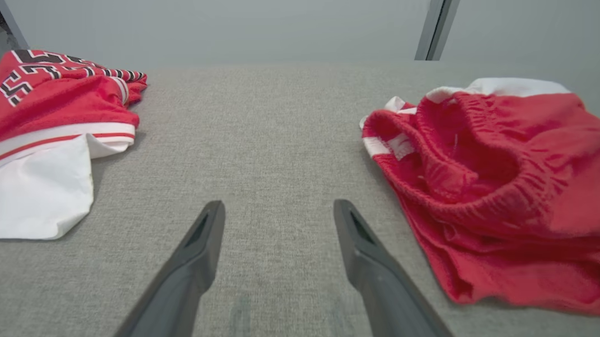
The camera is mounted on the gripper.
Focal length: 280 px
Could you estimate how far the point at [130, 181] is from the camera (centimeters)? Just the number.
19.7
Quick one: the point at [87, 125] or the point at [239, 313], which is farther out from the camera?
point at [87, 125]
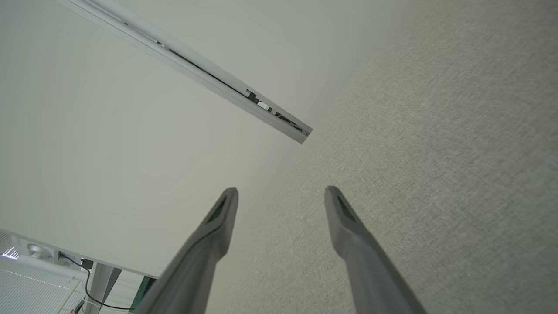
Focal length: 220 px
Could you estimate how far the point at [248, 164] is from the camera (centimeters)? Just the number.
75.6
Quick one: the point at [409, 201] or the point at [359, 179], which is farther out from the camera?
point at [359, 179]
